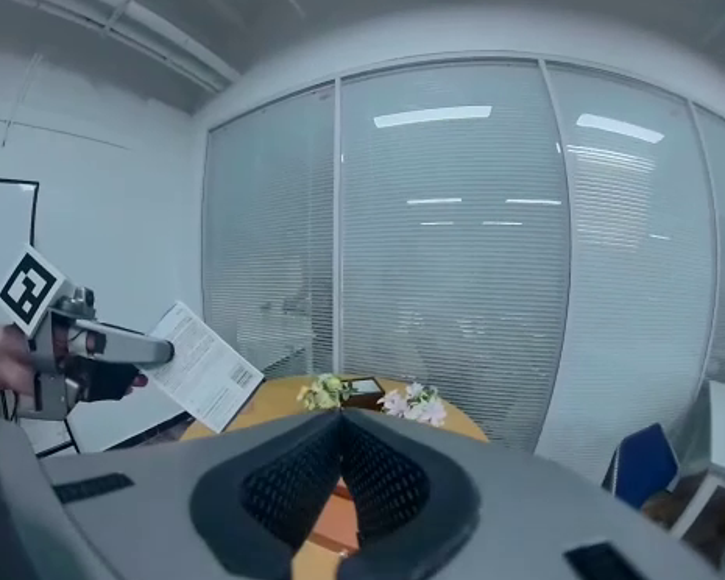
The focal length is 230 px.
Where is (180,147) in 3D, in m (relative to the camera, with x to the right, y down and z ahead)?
(-1.421, -1.147, 1.403)

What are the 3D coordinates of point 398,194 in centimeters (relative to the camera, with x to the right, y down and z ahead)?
(17.2, -45.5, 107.7)

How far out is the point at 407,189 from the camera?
1061mm

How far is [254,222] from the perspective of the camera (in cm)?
134.7

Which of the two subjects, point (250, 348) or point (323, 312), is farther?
point (250, 348)

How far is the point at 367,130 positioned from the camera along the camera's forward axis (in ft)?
3.583

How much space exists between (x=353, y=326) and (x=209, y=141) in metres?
1.773

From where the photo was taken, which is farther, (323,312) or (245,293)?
(245,293)

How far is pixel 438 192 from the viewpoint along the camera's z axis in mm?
1020

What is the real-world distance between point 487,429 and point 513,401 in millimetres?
198

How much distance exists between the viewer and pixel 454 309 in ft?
3.408

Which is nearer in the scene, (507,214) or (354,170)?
(507,214)

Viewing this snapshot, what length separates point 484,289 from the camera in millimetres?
994

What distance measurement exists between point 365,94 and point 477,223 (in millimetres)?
913

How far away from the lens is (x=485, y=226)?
971mm

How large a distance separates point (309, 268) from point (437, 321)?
70.8 centimetres

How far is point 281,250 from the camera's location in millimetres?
1295

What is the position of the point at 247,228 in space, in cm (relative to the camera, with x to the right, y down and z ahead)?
(-72.4, -39.4, 136.8)

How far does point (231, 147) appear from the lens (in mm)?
1383

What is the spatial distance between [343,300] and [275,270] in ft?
1.517

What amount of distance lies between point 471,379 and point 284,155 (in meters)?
1.586
